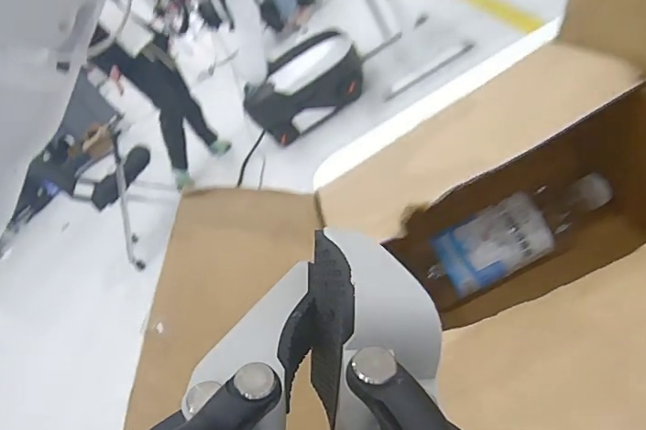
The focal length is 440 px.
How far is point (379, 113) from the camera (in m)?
2.117
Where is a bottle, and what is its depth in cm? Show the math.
Position in the image: (521, 230)
Opposite edges: (430, 278), (608, 184)
Apparent span = sqrt((608 - 430)^2 + (278 - 184)^2) = 201 px
Real span ≈ 17.4 cm
Distance from the camera = focal length * real span / apparent span = 440 * 17.4 / 201 = 38.1 cm
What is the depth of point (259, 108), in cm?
237.3
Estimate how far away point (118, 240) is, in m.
3.071
